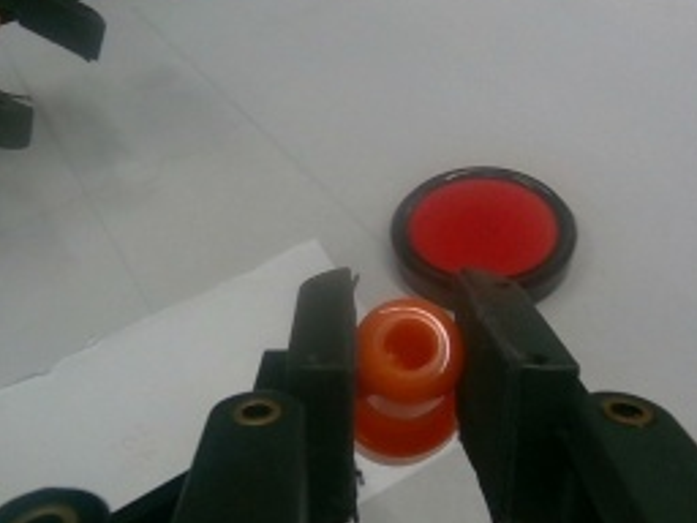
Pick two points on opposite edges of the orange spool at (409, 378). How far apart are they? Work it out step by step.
Actual span ≈ 2.7 cm
Edges: (406, 462), (412, 298)
Span in the image = √((412 - 406)² + (462 - 298)²) = 164 px
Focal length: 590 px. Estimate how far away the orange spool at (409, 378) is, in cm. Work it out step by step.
Distance from the camera = focal length × actual span / span in the image = 590 × 2.7 / 164 = 9.7 cm
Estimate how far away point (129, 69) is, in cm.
36.9
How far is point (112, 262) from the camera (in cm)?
25.5
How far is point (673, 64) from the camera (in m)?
0.302
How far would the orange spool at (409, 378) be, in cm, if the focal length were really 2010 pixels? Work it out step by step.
Distance from the camera = focal length × actual span / span in the image = 2010 × 2.7 / 164 = 33.1 cm
